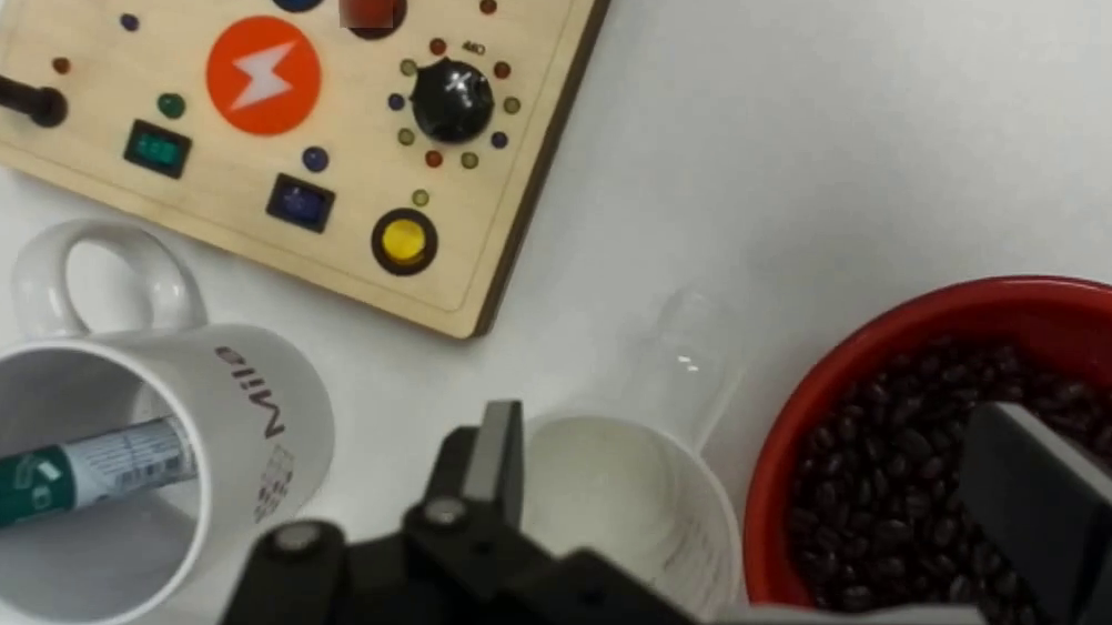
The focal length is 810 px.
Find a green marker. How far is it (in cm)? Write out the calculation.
Location: (66, 477)
Edges: (22, 454), (37, 518)
Size in the image = √((37 − 22)² + (518 − 454)²) = 66 px
Real size ≈ 1.8 cm
Distance from the camera = focal length × real size ÷ size in the image = 810 × 1.8 ÷ 66 = 22.1 cm
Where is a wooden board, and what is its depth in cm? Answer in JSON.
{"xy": [139, 63], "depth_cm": 27.9}
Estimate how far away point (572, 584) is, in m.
0.09
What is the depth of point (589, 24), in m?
0.27
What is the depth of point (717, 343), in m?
0.30
